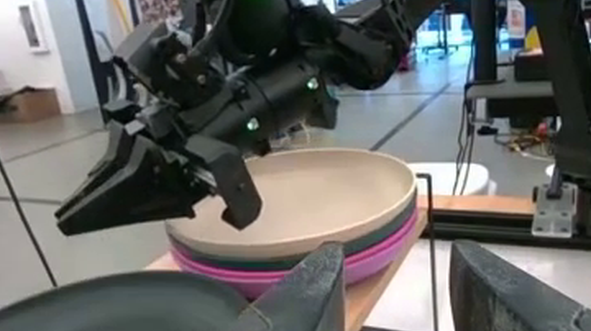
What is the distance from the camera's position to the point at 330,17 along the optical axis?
0.39 meters

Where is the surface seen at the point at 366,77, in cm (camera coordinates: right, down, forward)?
(5.7, -6.8, 41.4)

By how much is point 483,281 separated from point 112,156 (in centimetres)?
33.1

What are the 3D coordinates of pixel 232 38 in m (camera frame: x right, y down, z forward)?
(-0.042, -0.086, 0.369)

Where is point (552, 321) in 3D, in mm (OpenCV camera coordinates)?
(34, 21, 65)

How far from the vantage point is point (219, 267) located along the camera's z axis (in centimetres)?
35.9

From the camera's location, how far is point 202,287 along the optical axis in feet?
1.17

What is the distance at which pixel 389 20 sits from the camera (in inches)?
16.31

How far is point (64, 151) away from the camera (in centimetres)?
520.2

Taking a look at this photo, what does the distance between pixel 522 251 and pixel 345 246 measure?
0.43 metres

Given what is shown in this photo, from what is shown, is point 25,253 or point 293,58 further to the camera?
point 25,253

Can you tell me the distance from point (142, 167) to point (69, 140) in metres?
5.63

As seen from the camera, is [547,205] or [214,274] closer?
[214,274]

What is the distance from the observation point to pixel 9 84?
6479 mm

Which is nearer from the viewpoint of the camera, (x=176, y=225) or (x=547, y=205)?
(x=176, y=225)

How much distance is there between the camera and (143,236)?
3087 mm

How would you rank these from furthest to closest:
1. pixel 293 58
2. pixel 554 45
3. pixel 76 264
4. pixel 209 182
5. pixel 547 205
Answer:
pixel 76 264 > pixel 547 205 > pixel 554 45 > pixel 293 58 > pixel 209 182

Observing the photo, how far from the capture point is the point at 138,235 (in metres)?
3.10

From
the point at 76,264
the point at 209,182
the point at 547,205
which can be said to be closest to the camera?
the point at 209,182

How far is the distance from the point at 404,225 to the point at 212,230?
149 millimetres

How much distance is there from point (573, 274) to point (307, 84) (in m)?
0.43

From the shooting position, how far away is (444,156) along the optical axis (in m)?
3.59

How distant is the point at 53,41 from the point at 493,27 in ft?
19.83
